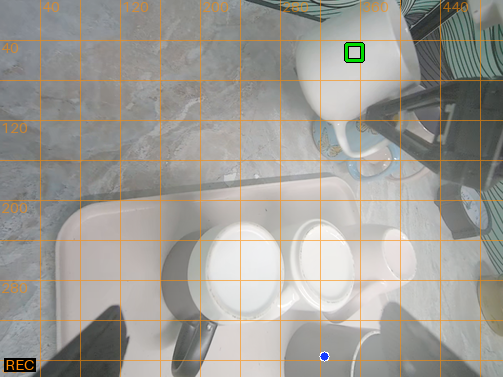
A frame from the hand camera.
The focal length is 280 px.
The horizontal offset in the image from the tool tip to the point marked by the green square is 8.7 cm right.
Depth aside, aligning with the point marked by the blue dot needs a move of 7.0 cm right and 18.4 cm down.
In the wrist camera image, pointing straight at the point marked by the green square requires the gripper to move up.
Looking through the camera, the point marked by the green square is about 22.7 cm away.
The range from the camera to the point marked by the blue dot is 26.0 cm.
